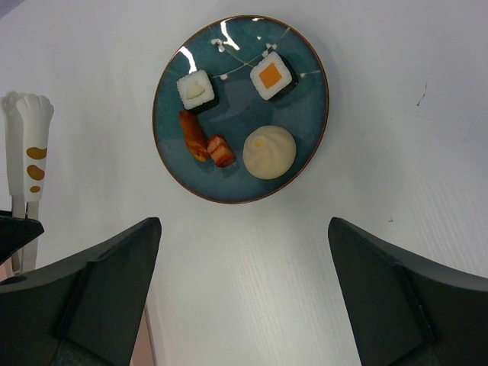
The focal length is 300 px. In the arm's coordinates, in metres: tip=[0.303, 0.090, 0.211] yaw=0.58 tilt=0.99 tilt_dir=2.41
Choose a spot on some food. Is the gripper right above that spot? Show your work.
Food: at (270, 148)
Spot straight below the gripper: (310, 214)
Offset right in the picture ≈ -0.030 m
Offset up in the picture ≈ 0.067 m
Picture right, in the arm's axes = (cos(yaw), sin(yaw)) = (cos(0.58), sin(0.58)) = (0.836, 0.548)
Picture up, in the arm's axes = (-sin(yaw), cos(yaw)) = (-0.548, 0.836)
Move = offset right × picture right + offset up × picture up = -0.030 × (0.836, 0.548) + 0.067 × (-0.548, 0.836) = (-0.062, 0.040) m
Target = tip + move = (0.303, 0.090) + (-0.062, 0.040) = (0.241, 0.130) m
Length of the move = √((-0.062)² + 0.040²) = 0.074 m
Lined up (within 0.02 m)? 0.074 ≥ 0.02, so no
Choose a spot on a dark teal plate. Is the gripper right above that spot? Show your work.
Dark teal plate: at (241, 38)
Spot straight below the gripper: (310, 214)
Offset right in the picture ≈ -0.070 m
Offset up in the picture ≈ 0.205 m
Picture right, in the arm's axes = (cos(yaw), sin(yaw)) = (cos(0.58), sin(0.58)) = (0.836, 0.548)
Picture up, in the arm's axes = (-sin(yaw), cos(yaw)) = (-0.548, 0.836)
Move = offset right × picture right + offset up × picture up = -0.070 × (0.836, 0.548) + 0.205 × (-0.548, 0.836) = (-0.171, 0.133) m
Target = tip + move = (0.303, 0.090) + (-0.171, 0.133) = (0.132, 0.223) m
Length of the move = √((-0.171)² + 0.133²) = 0.217 m
Lined up (within 0.02 m)? 0.217 ≥ 0.02, so no
